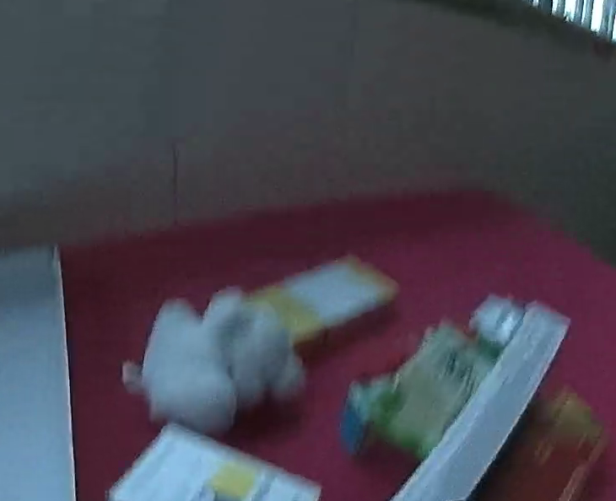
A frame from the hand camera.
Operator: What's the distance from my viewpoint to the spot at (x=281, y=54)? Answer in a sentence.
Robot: That's 49.4 centimetres.
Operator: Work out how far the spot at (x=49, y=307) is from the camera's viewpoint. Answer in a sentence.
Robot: It's roughly 38.1 centimetres from the lens.
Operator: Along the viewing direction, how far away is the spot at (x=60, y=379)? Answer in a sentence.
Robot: I'd say 31.5 centimetres.
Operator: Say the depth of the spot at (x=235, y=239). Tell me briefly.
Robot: Roughly 51.1 centimetres.
